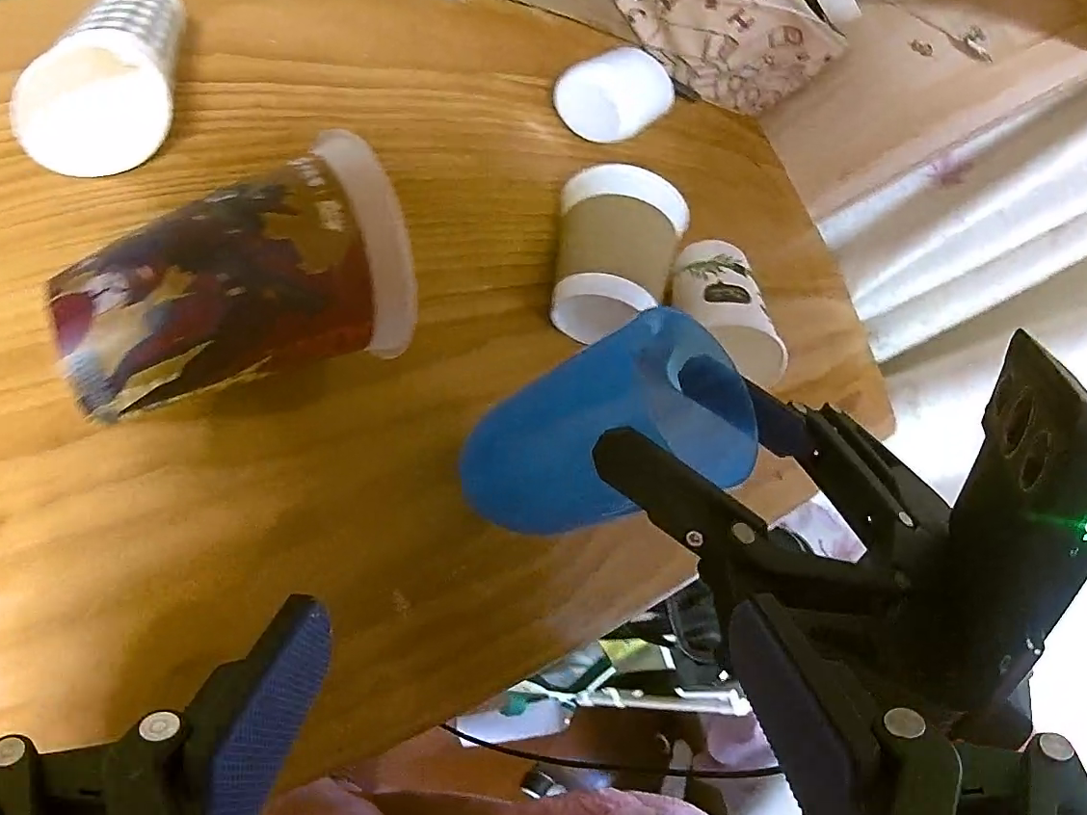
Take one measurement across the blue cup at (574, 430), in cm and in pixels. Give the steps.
Physical size ≈ 11.7 cm
Opposite edges: (458, 464), (743, 383)
Size in the image = √((743 − 458)² + (464 − 383)²) = 296 px
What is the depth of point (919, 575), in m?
0.156
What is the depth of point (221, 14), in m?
0.243
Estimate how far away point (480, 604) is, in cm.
24.6
